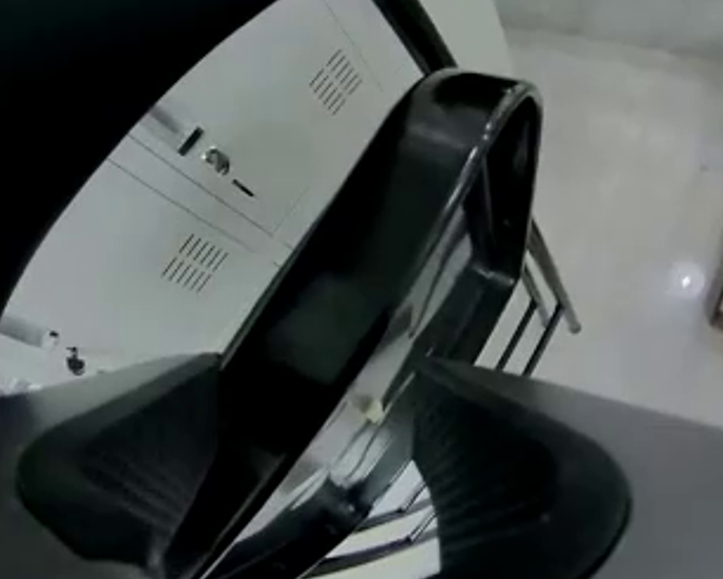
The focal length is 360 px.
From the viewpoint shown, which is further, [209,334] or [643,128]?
[643,128]

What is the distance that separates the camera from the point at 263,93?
337 millimetres

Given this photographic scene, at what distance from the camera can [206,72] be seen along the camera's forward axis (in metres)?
0.285

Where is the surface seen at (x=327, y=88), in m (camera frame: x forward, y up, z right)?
(0.387, 0.243, -0.039)

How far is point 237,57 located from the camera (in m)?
0.295

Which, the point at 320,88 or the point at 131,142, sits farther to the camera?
the point at 320,88

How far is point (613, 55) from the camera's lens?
77.7cm

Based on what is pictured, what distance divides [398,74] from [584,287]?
0.603m

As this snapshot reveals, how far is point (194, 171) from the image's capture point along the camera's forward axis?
0.338 metres

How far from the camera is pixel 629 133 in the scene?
73.8 centimetres

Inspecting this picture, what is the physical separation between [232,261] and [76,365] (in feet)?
0.766

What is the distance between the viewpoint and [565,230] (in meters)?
0.790

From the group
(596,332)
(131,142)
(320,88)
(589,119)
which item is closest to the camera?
(131,142)

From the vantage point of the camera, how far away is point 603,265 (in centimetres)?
72.1

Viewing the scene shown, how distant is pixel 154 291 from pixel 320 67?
0.337 metres

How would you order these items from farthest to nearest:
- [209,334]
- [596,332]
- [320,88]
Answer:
[596,332]
[209,334]
[320,88]

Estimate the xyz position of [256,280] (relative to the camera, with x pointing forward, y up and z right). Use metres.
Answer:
(0.486, 0.010, -0.145)

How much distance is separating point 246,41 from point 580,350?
2.660 ft

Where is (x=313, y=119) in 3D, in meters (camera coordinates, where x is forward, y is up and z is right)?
(0.401, 0.207, -0.058)

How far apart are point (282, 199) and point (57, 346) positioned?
32.8cm

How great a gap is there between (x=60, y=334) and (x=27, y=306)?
0.054 metres

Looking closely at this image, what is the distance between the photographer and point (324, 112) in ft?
1.329

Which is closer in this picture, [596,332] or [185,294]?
[185,294]
